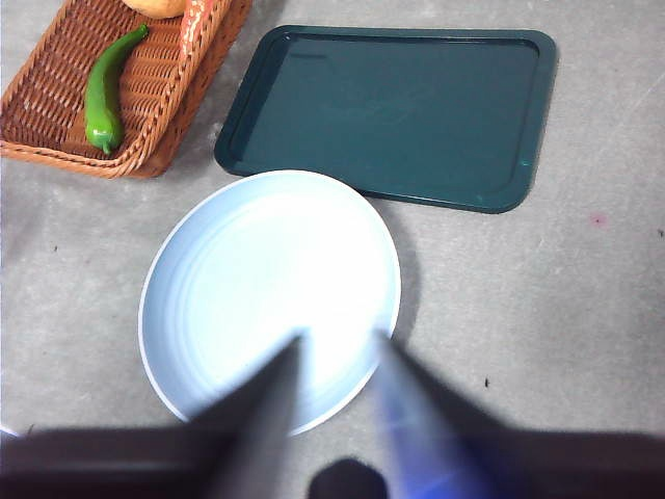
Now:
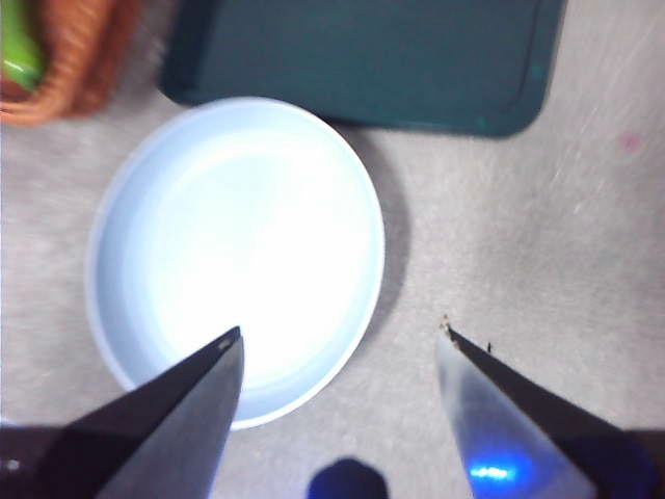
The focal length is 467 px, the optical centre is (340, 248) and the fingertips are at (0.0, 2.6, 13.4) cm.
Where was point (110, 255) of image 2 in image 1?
[160, 291]
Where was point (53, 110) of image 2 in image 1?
[133, 168]
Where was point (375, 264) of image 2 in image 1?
[391, 307]
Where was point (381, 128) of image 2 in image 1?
[398, 200]
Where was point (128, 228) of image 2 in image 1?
[177, 270]
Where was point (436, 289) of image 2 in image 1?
[442, 331]
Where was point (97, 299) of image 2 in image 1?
[143, 332]
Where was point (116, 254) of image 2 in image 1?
[165, 293]
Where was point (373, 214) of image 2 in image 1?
[391, 266]
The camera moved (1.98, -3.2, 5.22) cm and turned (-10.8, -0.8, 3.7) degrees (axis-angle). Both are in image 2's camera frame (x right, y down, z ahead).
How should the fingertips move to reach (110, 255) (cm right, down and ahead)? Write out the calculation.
Match in image 1: (160, 291)
Lens distortion: small
With the camera's turn undone = (160, 291) rotated by (10.8, 0.8, -3.7) degrees = (168, 214)
Shift in x = 168 - 110 = 58 px
Pixels from centre = 168 - 340 = -172 px
Depth = (focal length * move right - pixels from centre * move ahead) / shift = (467 * 1.98 - (-172) * 5.22) / 58 = (924.66 - (-897.84)) / 58 = 1822.5 / 58 = 31.4 cm
Right of the camera ≈ -15.3 cm
Down from the camera ≈ 0.5 cm
Offset = (right, down, depth) - fingertips = (-15.3, 0.5, 31.4) - (0.0, 2.6, 13.4) = (-15.3, -2.1, 18.0) cm
Between the fingers? no
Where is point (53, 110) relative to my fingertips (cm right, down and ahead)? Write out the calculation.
Match in image 1: (133, 168)
Lens distortion: small
With the camera's turn undone = (133, 168) rotated by (10.8, 0.8, -3.7) degrees = (123, 88)
Shift in x = 123 - 53 = 70 px
Pixels from centre = 123 - 340 = -217 px
Depth = (focal length * move right - pixels from centre * move ahead) / shift = (467 * 1.98 - (-217) * 5.22) / 70 = (924.66 - (-1132.74)) / 70 = 2057.4 / 70 = 29.4 cm
Right of the camera = (x - centre x) * depth / focal length = (53 - 340) * 29.4 / 467 = -18.1 cm
Down from the camera = (y - centre y) * depth / focal length = (110 - 248) * 29.4 / 467 = -8.7 cm
Offset = (right, down, depth) - fingertips = (-18.1, -8.7, 29.4) - (0.0, 2.6, 13.4) = (-18.1, -11.3, 16.0) cm
Between the fingers? no
